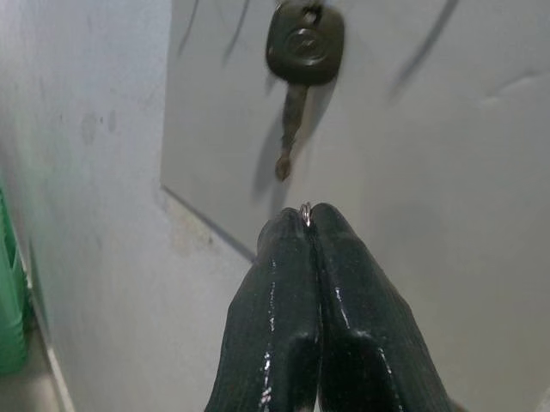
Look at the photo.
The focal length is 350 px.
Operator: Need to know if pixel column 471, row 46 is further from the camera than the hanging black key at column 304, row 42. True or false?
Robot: False
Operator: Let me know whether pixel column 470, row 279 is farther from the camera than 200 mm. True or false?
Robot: False
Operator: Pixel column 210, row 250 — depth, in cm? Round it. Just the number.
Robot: 26
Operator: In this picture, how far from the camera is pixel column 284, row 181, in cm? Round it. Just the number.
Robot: 19
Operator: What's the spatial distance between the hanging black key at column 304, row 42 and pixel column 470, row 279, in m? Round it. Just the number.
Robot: 0.11
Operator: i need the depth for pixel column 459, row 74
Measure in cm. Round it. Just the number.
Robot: 12
